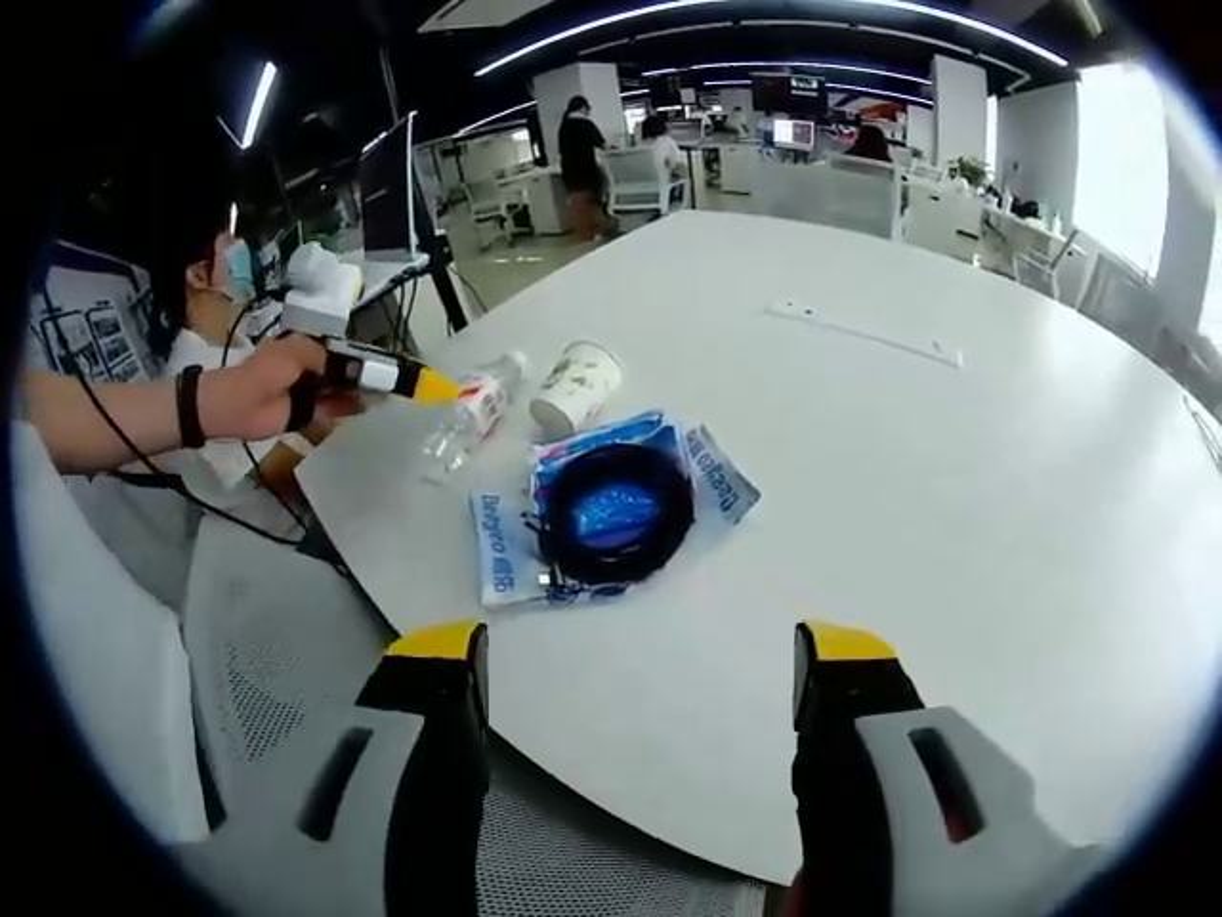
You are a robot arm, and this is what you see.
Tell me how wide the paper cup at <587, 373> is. 5.7 centimetres
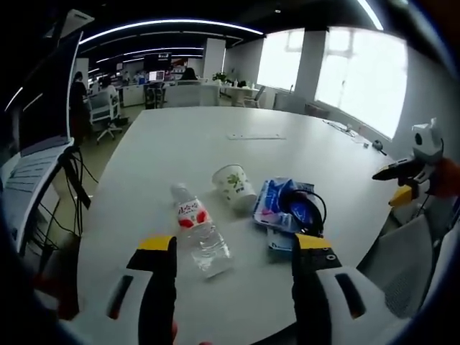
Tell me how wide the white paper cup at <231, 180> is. 5.5 centimetres
